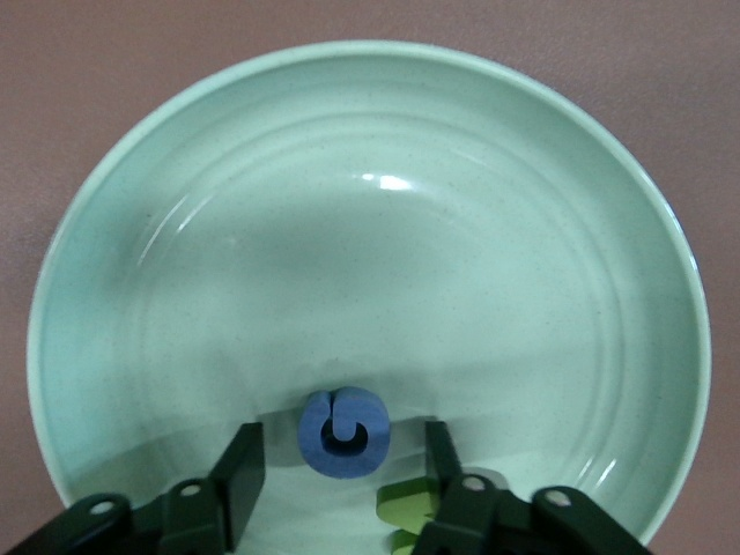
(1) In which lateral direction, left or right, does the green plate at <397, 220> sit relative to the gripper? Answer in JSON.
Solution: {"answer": "right"}
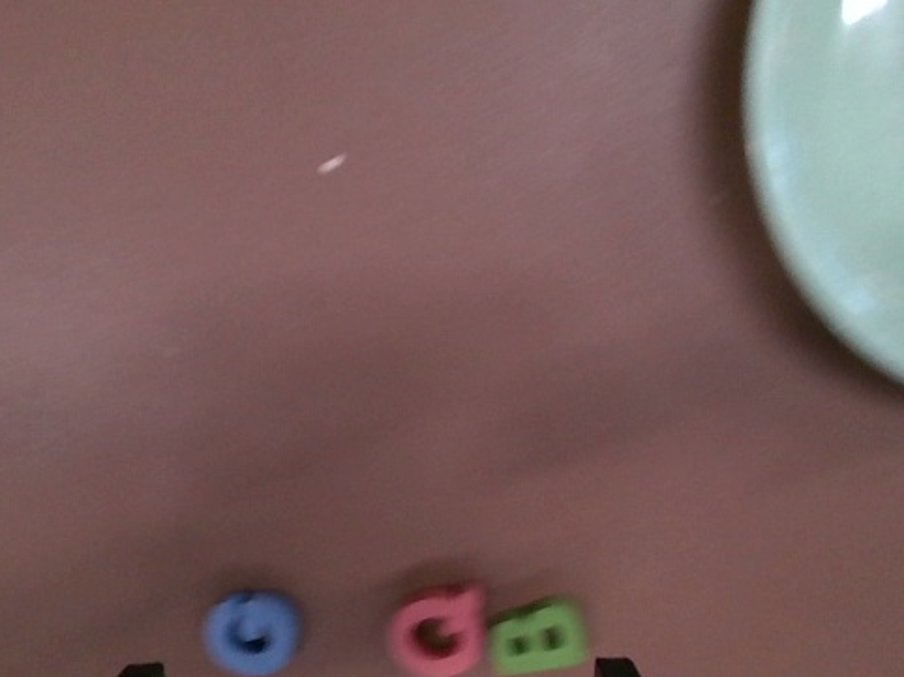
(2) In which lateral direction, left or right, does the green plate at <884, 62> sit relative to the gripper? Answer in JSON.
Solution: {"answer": "right"}
